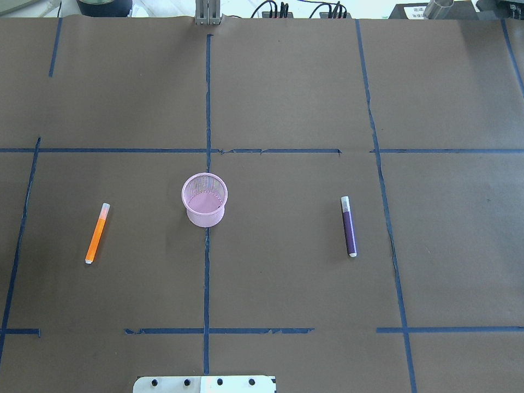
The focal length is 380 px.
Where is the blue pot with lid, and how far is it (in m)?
(96, 8), 1.096 m
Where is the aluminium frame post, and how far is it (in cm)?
(207, 12), 98.9 cm
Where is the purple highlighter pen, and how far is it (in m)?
(349, 232), 0.826 m
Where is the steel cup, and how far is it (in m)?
(433, 10), 1.077 m
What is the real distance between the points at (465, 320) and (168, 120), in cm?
77.3
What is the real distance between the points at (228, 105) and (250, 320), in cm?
50.8
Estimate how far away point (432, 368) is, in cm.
73.7
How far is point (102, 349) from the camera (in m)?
0.74
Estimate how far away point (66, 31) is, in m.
1.02
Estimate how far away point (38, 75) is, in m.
0.97
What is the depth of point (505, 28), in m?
1.03
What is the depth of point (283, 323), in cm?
76.3
